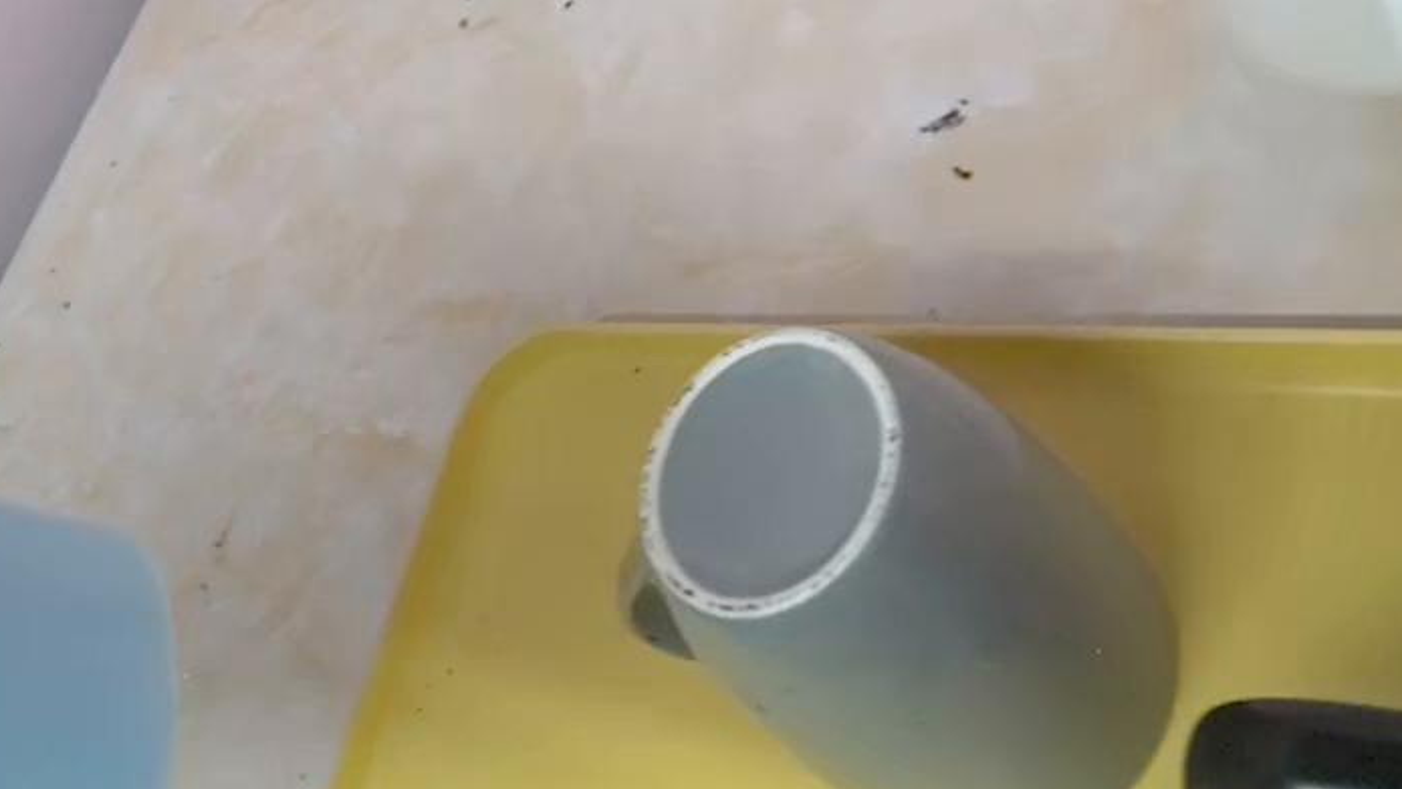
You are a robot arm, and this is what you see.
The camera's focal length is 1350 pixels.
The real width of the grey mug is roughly 68 mm.
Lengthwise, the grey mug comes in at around 113 mm.
